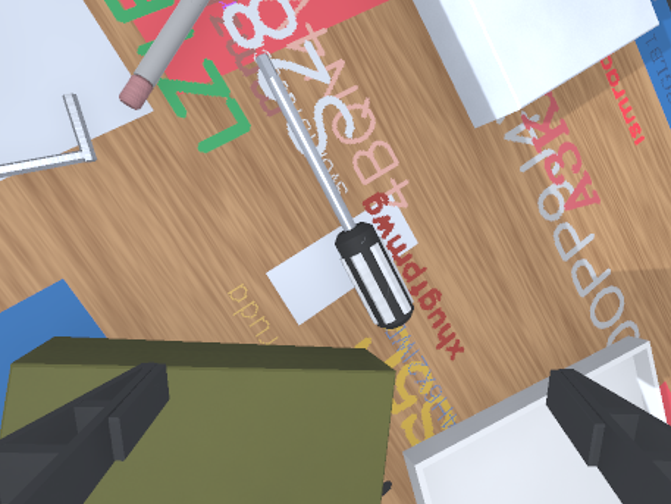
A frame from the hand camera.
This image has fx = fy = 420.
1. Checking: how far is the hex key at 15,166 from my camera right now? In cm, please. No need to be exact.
16
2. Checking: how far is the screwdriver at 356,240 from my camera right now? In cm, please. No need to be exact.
18
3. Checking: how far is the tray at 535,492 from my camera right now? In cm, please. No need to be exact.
23
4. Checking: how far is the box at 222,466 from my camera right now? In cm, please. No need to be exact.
15
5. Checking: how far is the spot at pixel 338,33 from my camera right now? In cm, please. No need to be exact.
19
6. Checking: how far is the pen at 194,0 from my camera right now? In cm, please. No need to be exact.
16
